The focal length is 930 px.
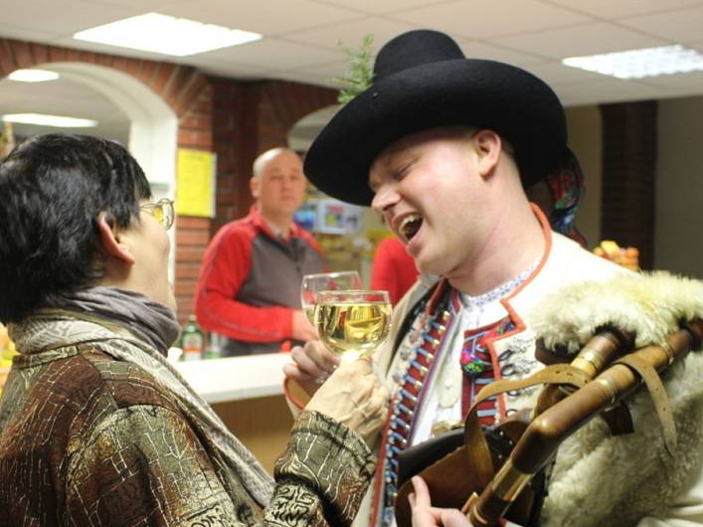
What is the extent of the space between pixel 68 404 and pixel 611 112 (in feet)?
33.7

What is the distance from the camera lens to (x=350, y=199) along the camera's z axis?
2173mm

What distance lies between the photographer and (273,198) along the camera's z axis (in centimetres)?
489

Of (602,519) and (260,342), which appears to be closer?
(602,519)

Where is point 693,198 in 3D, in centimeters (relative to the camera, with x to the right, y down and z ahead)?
(390, -74, 1069)

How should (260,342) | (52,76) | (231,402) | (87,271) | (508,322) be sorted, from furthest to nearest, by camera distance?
(52,76) > (260,342) > (231,402) > (508,322) > (87,271)

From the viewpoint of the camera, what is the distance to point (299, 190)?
195 inches

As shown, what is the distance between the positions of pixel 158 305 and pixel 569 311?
0.59m

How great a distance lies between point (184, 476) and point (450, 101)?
92 centimetres

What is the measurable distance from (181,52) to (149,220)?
5039 mm

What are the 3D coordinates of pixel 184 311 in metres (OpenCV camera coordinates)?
(-1.21, 0.35, 6.77)

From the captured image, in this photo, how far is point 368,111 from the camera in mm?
1801

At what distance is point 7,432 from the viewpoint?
1214 millimetres

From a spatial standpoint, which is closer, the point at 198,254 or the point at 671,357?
the point at 671,357

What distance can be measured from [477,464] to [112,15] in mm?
4406

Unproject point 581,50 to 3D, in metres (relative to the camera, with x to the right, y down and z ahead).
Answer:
(1.42, -1.32, 5.81)

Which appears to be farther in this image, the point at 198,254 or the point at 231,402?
the point at 198,254

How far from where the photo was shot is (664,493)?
3.94ft

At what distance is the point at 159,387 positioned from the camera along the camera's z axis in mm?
1217

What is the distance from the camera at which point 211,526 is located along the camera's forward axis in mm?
1152

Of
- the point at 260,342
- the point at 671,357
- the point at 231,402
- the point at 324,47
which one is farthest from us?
the point at 324,47

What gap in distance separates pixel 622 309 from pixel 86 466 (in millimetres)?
674

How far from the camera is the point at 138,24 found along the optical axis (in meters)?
5.42
